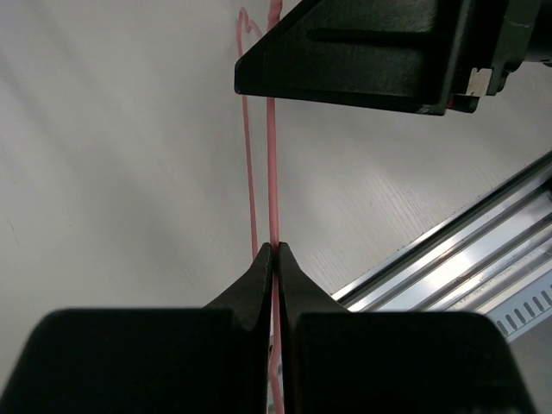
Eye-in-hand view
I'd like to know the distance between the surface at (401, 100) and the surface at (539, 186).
I get 30.9 cm.
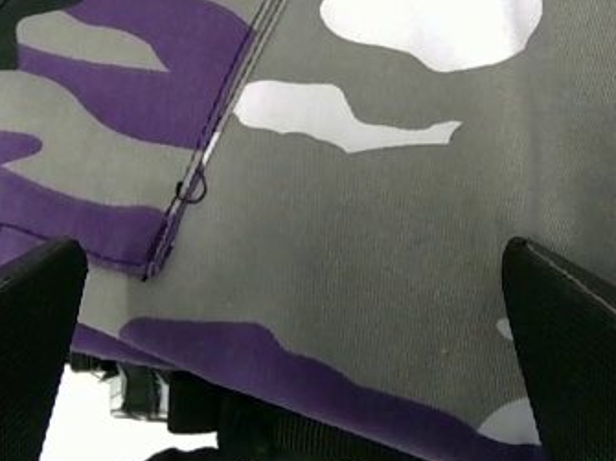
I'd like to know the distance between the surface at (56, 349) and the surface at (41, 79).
I get 9.5 cm.
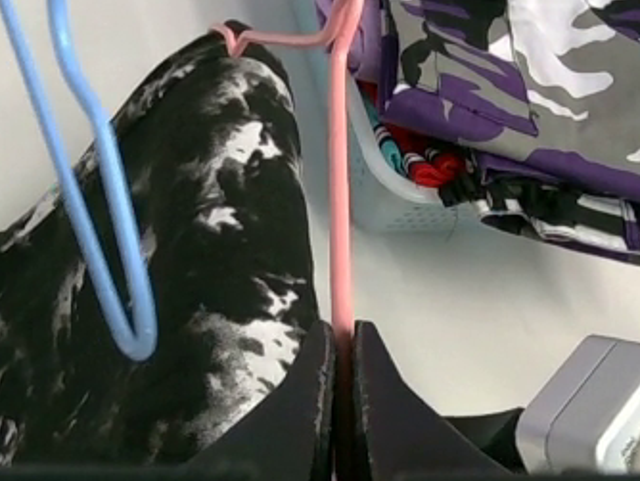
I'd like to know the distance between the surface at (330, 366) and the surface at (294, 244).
I get 17.3 cm.
